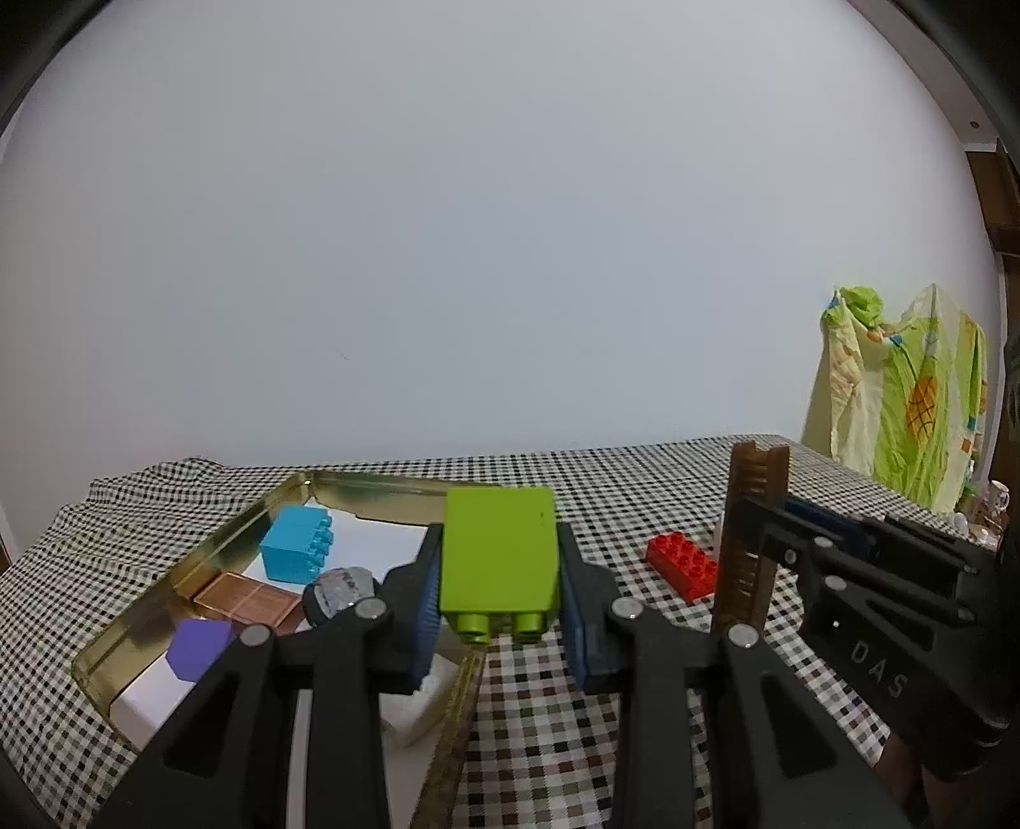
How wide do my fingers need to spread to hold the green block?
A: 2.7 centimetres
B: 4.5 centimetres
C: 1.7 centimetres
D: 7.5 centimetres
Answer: A
